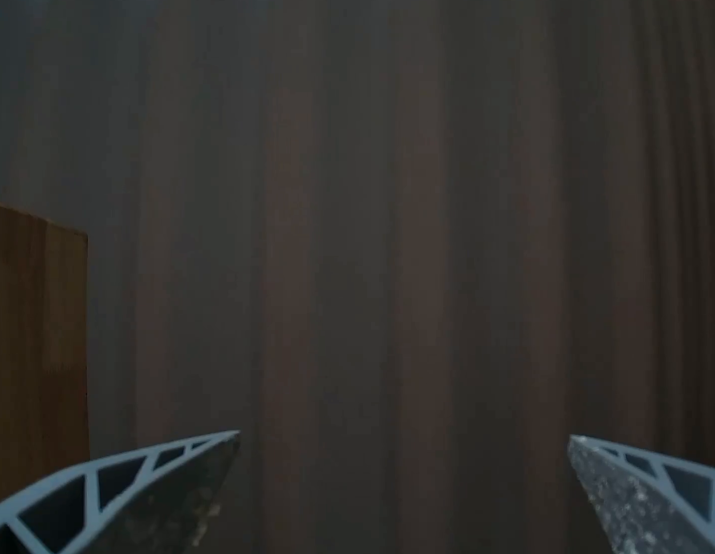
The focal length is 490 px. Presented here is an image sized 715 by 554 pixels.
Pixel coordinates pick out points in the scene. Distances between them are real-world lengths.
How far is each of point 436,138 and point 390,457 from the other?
568 mm

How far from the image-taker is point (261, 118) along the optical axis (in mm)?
896

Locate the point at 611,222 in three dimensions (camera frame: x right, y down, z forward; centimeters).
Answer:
(46.2, -10.4, 84.6)

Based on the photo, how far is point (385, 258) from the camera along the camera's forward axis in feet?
2.807

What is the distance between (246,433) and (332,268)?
0.317 m

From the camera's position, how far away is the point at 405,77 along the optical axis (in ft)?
2.913

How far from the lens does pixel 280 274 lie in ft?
2.788

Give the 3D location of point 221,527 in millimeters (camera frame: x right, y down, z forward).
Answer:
(-235, 422, 798)

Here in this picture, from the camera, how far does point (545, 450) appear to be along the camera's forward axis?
797mm

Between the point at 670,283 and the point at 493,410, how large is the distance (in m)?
0.408

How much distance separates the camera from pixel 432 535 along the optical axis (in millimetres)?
786

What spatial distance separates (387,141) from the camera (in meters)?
0.878

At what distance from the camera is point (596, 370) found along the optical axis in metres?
0.821

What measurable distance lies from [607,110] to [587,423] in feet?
1.930

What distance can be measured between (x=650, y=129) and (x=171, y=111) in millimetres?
901

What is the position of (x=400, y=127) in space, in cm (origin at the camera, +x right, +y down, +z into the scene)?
(7.5, -27.1, 87.6)

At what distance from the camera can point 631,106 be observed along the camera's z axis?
864 mm

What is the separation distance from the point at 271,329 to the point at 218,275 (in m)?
0.134
